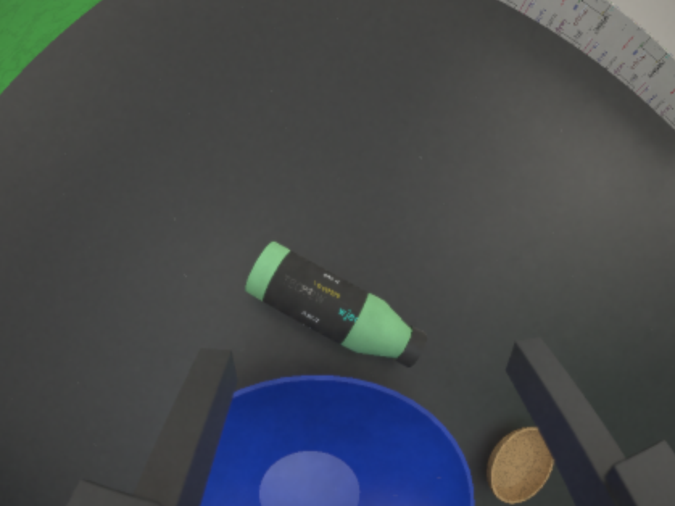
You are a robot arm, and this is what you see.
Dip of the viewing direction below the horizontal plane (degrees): 70
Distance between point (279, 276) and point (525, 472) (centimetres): 29
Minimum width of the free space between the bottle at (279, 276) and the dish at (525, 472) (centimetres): 11
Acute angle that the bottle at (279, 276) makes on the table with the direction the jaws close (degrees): 28
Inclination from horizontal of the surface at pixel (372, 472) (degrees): 39
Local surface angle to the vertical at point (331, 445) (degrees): 52
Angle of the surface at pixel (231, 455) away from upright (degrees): 47
